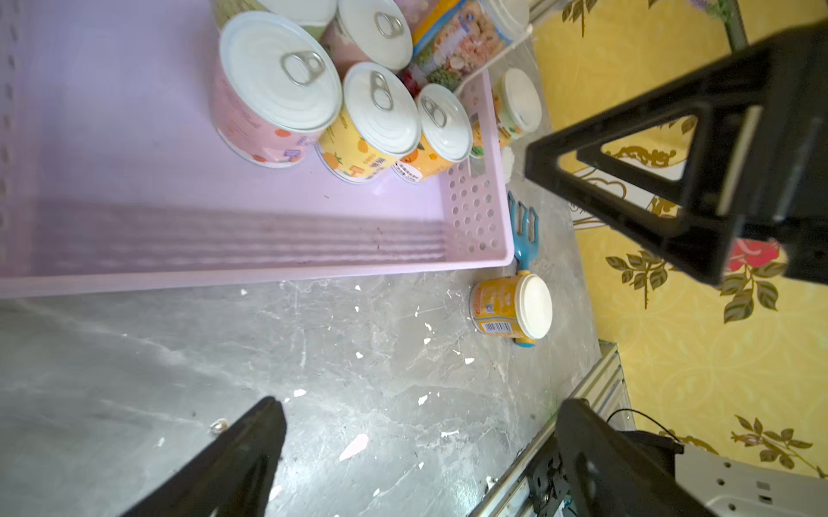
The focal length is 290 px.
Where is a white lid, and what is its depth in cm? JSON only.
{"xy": [375, 24], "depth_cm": 24.9}
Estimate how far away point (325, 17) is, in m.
0.216
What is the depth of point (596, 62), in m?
0.606
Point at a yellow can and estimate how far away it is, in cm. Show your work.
Position in the image: (510, 304)
Edge pixels: (473, 322), (551, 301)
Apparent span = √((551 - 473)² + (322 - 301)²) = 81 px
True span ≈ 9.2 cm
Distance = focal length · true span / apparent span = 290 · 9.2 / 81 = 32.9 cm
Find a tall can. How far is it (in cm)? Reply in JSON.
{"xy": [277, 92], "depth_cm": 18.5}
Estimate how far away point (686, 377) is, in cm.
56.3
